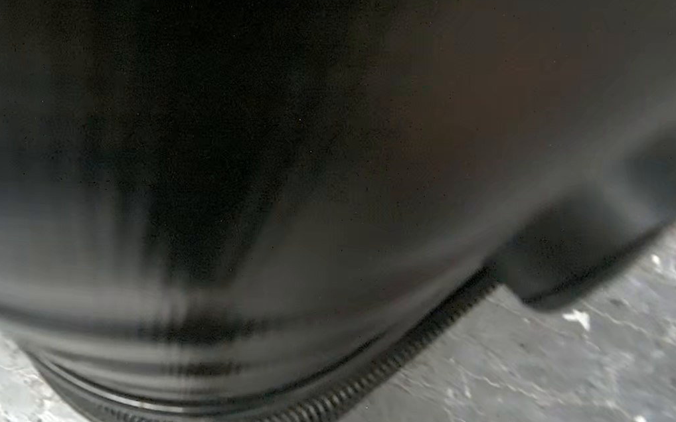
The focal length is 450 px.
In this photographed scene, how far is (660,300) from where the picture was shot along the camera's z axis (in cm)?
25.5

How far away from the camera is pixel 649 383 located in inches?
9.26

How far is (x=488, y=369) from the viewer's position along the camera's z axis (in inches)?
8.71

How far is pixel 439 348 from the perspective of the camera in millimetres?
220

